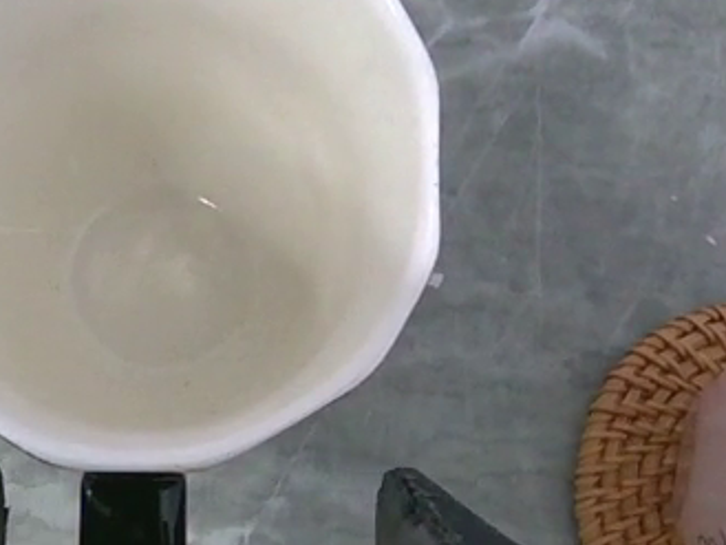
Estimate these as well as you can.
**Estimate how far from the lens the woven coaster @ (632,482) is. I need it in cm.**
Roughly 24.7 cm.

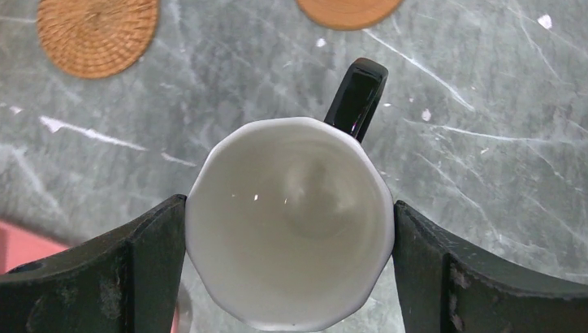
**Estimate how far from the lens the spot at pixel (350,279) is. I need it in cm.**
Roughly 13.3 cm.

